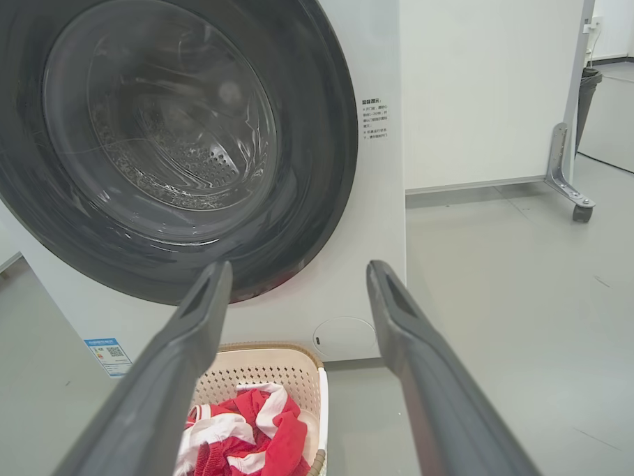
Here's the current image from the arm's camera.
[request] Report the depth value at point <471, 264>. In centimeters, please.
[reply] 86.8
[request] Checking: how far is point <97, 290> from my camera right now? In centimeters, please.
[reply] 55.1
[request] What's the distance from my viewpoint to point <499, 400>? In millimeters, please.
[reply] 528
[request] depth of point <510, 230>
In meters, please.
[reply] 0.976
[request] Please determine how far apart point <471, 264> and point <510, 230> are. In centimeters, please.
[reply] 20.9
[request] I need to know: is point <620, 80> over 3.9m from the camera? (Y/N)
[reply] N
